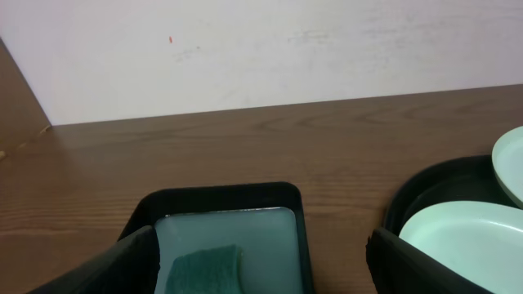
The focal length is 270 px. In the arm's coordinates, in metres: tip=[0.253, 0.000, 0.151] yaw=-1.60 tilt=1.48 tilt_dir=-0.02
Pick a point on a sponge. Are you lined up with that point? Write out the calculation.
Sponge: at (205, 269)
Where the gripper would land if lowered straight down: below the image
Error right in the image ≈ -0.068 m
Error up in the image ≈ 0.086 m
Image right, in the arm's axes = (cos(yaw), sin(yaw)) = (cos(-1.60), sin(-1.60)) = (-0.029, -1.000)
Image up, in the arm's axes = (-sin(yaw), cos(yaw)) = (1.000, -0.029)
Move = error right × image right + error up × image up = -0.068 × (-0.029, -1.000) + 0.086 × (1.000, -0.029) = (0.088, 0.066) m
Target = tip + move = (0.253, 0.000) + (0.088, 0.066) = (0.341, 0.066) m
Length of the move = √(0.088² + 0.066²) = 0.110 m
Lined up (within 0.02 m)? 0.110 ≥ 0.02, so no
